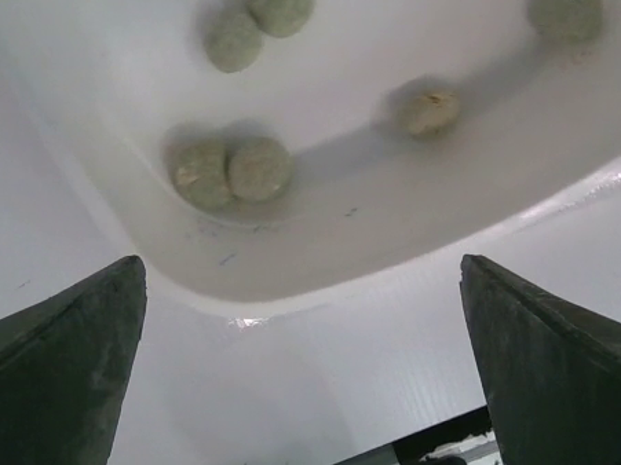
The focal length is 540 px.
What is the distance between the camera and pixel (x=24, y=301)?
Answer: 302 mm
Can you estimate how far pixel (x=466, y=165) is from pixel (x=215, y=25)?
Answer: 144 mm
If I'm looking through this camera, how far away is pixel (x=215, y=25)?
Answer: 251 mm
